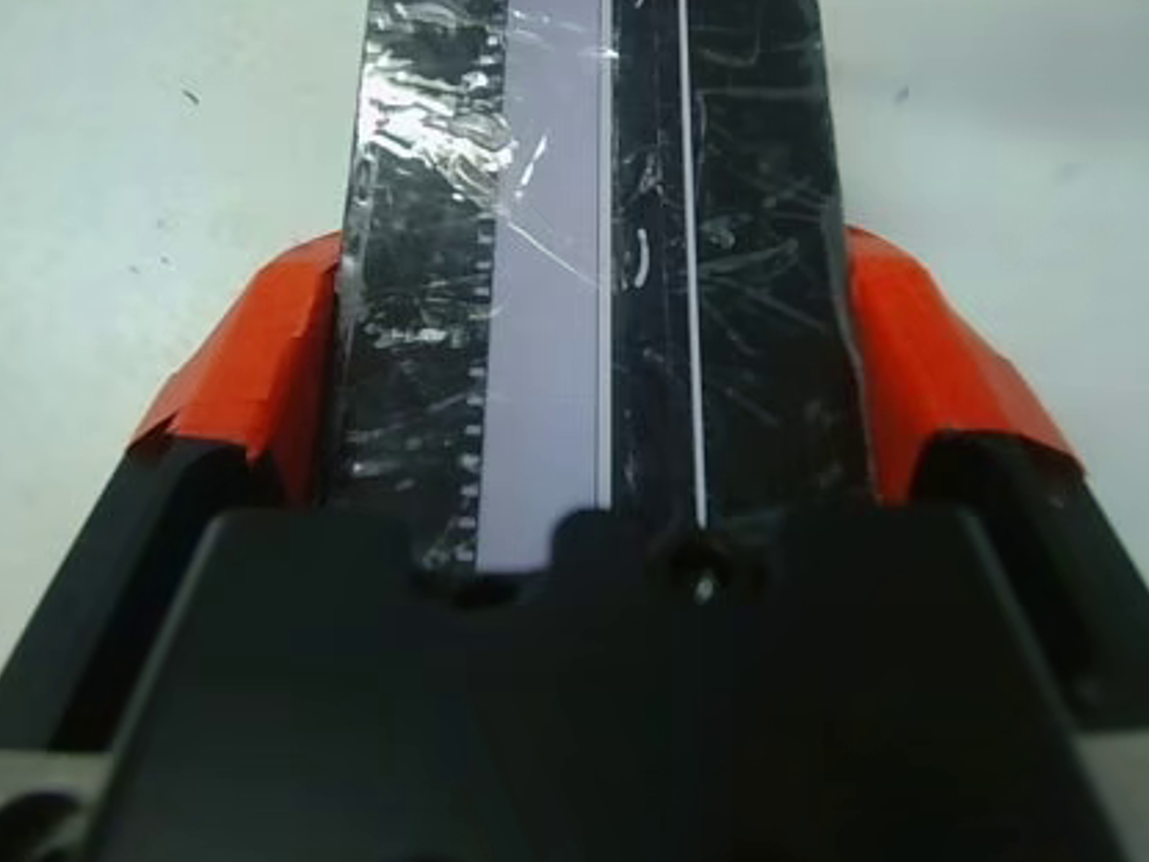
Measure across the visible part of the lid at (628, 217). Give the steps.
True size ~ 6.3 cm
Edge pixels: (345, 212), (837, 221)
Size in pixels = sqrt((837 - 345)**2 + (221 - 212)**2) = 492 px
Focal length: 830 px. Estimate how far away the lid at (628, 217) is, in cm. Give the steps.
Distance = focal length * true size / size in pixels = 830 * 6.3 / 492 = 10.6 cm
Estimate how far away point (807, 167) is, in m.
0.108
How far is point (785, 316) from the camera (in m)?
0.101
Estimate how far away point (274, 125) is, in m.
0.134
